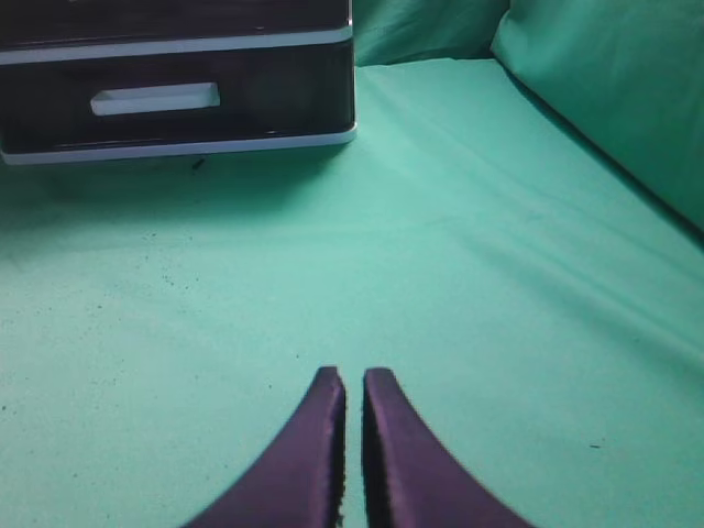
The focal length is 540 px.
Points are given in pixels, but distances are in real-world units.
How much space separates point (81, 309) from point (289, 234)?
0.137 metres

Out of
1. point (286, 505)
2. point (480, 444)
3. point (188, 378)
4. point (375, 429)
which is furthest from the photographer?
point (188, 378)

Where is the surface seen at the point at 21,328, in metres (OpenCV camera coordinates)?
(-0.198, 0.050, 0.324)

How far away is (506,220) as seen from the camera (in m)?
0.373

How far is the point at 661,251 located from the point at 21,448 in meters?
0.369

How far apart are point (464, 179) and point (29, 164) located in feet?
1.275

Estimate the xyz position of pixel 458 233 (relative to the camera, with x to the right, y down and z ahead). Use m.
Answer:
(0.070, -0.007, 0.365)

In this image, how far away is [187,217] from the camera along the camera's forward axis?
40.5 cm

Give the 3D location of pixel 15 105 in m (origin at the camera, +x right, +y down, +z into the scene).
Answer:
(-0.291, -0.120, 0.467)

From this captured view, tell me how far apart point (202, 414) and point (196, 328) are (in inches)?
2.38

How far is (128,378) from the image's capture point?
0.287 meters

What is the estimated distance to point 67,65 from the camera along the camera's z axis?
1.463 feet

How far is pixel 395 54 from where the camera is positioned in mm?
672

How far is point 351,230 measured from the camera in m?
0.377

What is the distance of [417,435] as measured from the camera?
0.087 meters

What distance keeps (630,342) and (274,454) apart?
0.835 feet

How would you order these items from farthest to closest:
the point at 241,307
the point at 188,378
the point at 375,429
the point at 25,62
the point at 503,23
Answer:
the point at 503,23, the point at 25,62, the point at 241,307, the point at 188,378, the point at 375,429

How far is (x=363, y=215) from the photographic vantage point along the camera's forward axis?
15.37 inches

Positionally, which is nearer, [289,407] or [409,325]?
[289,407]

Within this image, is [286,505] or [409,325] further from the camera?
[409,325]

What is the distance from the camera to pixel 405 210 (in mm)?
392

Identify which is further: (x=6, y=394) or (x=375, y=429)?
(x=6, y=394)

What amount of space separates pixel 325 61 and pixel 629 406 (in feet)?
1.104
